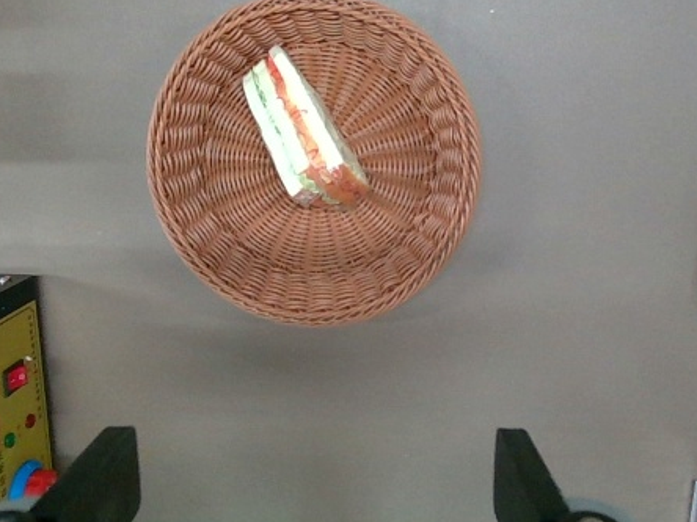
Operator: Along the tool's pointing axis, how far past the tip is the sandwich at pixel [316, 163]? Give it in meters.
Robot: 0.311 m
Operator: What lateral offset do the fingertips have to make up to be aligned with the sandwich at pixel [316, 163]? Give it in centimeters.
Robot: left: 2.4 cm
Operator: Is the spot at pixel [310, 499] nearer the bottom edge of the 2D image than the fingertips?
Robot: yes
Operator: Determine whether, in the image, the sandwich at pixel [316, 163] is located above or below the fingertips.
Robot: above
